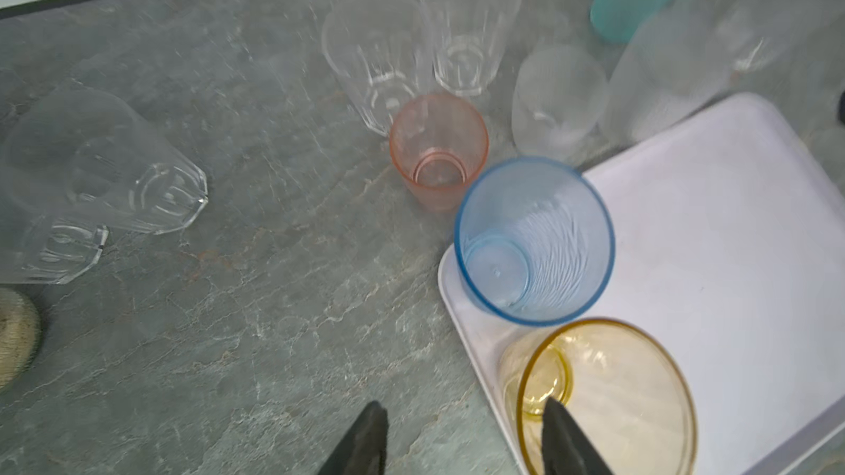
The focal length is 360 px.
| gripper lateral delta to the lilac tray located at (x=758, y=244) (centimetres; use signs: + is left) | -28 |
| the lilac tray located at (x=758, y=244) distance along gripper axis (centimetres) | 22 |
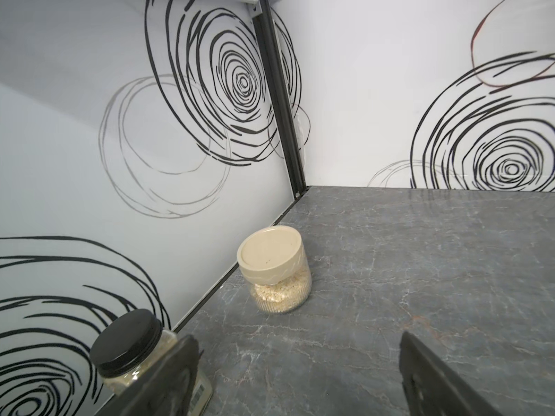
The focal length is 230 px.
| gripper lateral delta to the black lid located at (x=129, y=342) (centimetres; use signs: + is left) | +12 |
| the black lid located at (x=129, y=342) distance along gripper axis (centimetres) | 5 |
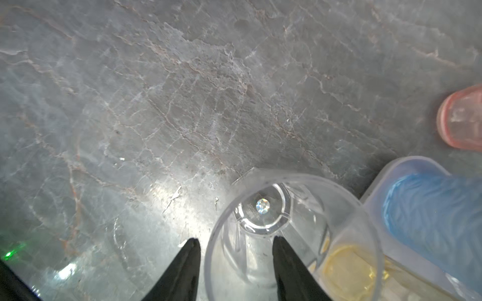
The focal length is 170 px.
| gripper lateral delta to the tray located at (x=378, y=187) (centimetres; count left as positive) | -13 |
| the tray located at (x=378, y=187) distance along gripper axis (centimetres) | 6 |
